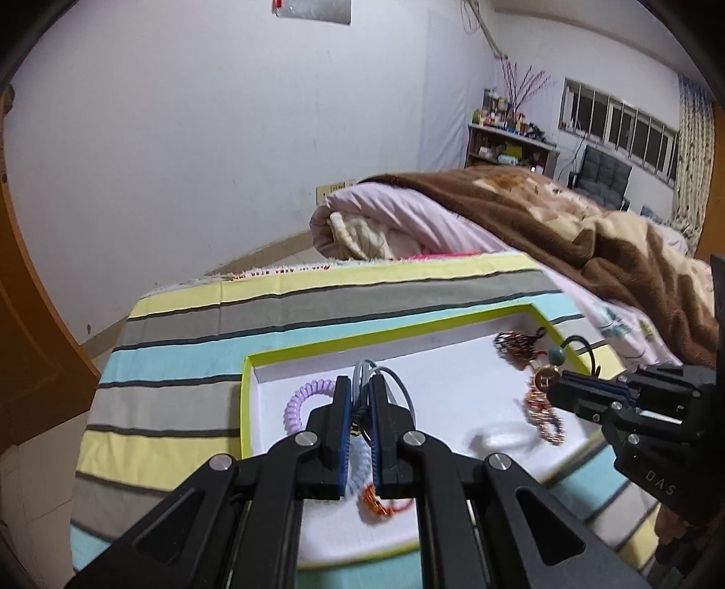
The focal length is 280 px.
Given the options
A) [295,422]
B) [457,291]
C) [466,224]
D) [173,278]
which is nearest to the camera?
[295,422]

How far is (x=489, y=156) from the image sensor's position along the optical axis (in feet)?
5.988

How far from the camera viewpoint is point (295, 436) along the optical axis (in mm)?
79

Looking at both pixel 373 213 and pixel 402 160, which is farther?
pixel 402 160

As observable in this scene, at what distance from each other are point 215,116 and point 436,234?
3.007 feet

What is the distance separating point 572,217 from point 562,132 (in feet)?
5.586

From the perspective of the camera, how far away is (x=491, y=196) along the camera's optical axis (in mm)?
591

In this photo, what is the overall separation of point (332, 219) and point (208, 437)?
0.519 m

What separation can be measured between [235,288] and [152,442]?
19.6cm

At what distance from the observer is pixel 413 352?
0.239 meters

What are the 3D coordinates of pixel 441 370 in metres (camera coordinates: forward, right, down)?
(0.227, 0.070, 0.050)

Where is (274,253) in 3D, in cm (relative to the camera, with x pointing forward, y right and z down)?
(126.3, -39.9, -27.5)

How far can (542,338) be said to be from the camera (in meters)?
0.236

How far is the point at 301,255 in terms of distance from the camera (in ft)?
4.445

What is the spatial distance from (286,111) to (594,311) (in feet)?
4.021

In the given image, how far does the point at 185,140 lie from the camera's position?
2.347 feet

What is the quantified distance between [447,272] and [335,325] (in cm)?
16.7

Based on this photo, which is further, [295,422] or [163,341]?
[163,341]

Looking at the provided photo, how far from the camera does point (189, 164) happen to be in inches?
30.74

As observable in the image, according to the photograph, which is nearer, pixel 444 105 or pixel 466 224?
pixel 466 224

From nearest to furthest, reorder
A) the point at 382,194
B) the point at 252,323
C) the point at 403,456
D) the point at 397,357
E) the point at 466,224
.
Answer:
the point at 403,456, the point at 397,357, the point at 252,323, the point at 466,224, the point at 382,194

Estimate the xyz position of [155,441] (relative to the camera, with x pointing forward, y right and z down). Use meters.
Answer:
(0.159, -0.161, 0.103)

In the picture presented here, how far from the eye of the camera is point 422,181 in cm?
58.5
